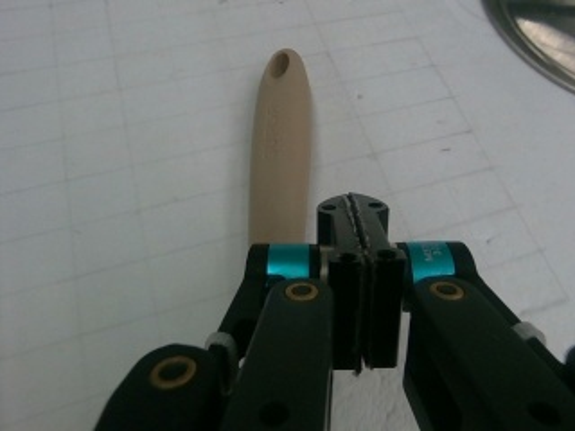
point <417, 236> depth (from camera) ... 0.15 metres.
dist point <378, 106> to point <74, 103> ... 0.13 metres.
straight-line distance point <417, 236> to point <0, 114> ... 0.17 metres.
